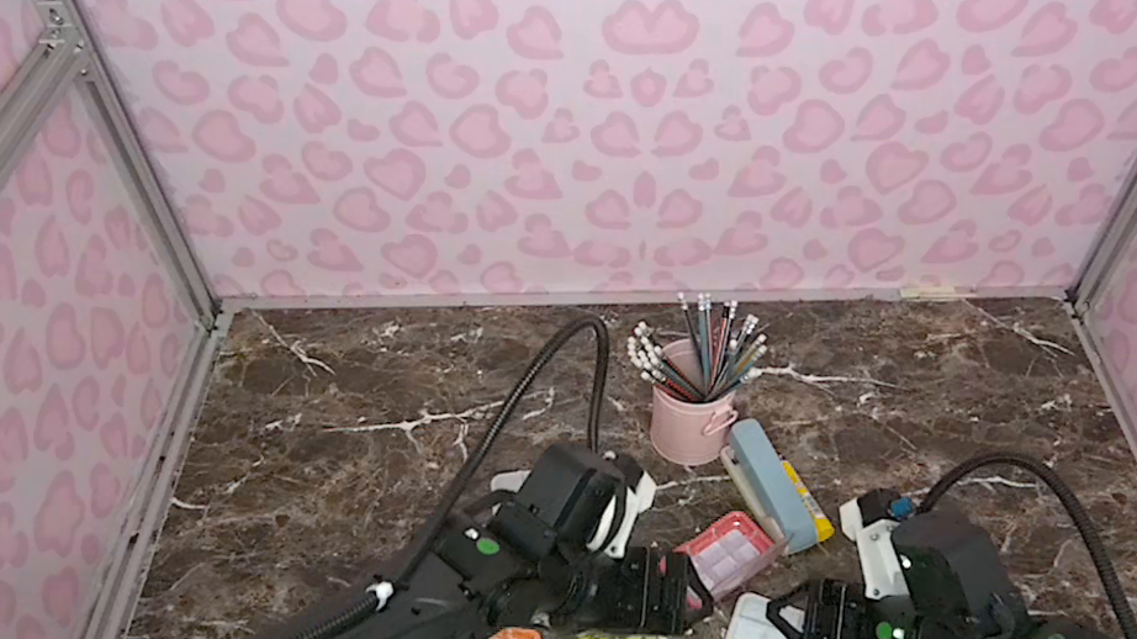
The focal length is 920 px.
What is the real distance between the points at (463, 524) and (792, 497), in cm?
46.1
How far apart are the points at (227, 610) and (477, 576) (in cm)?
49.8
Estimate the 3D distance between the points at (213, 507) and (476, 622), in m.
0.584
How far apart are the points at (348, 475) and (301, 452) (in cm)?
7.0
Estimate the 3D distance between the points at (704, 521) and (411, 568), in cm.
50.9
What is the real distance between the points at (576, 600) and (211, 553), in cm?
50.5
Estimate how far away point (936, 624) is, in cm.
68.7
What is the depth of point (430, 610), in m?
0.555
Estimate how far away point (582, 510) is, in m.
0.663
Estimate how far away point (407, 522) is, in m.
1.023
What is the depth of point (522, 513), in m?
0.656
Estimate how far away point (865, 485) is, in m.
1.049
